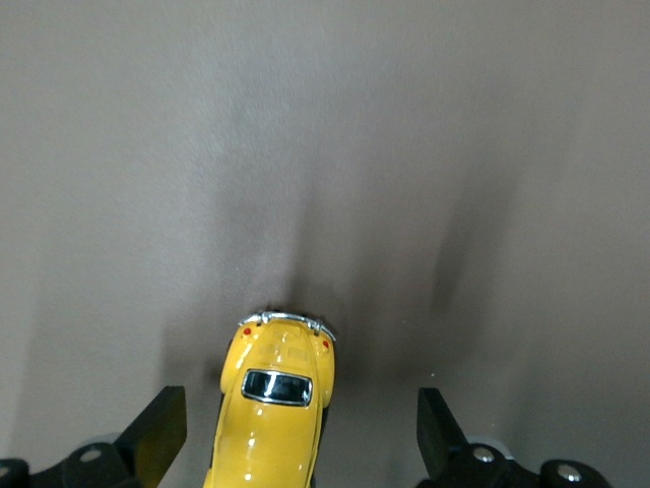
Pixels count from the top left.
Has the spot at 71,29 got more than 12 inches of space between it and the camera? Reply YES or NO.
NO

For this image, determine the depth of the spot at 311,101.
The spot at 311,101 sits 6.5 inches from the camera.

Depth estimate for the spot at 160,330, please.
Seen from the camera, the spot at 160,330 lies at a depth of 6.7 inches.

What's the z-distance of the spot at 73,144 from the camera?
The camera sees the spot at 73,144 at a depth of 6.3 inches.

What's the depth of the spot at 163,55 in this frame?
Measured from the camera, the spot at 163,55 is 6.3 inches away.

Distance of the spot at 160,330 relative to the spot at 163,55?
The vector from the spot at 163,55 to the spot at 160,330 has a length of 4.5 inches.

